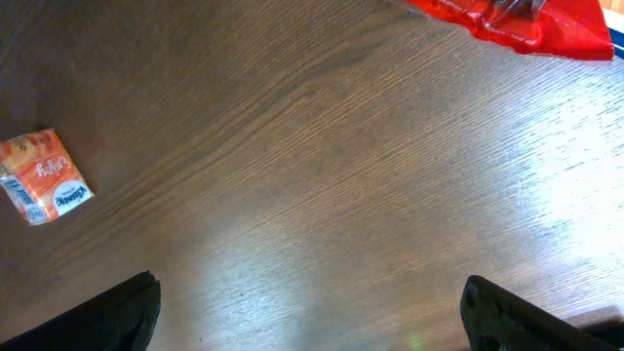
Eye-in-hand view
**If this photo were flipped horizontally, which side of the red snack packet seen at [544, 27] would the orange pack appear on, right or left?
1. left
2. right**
2

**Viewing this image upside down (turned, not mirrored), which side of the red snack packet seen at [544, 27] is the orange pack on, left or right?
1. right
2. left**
1

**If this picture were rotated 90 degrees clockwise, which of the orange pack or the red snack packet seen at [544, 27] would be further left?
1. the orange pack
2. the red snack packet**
1

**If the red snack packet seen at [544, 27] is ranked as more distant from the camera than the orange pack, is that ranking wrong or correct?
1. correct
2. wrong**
2

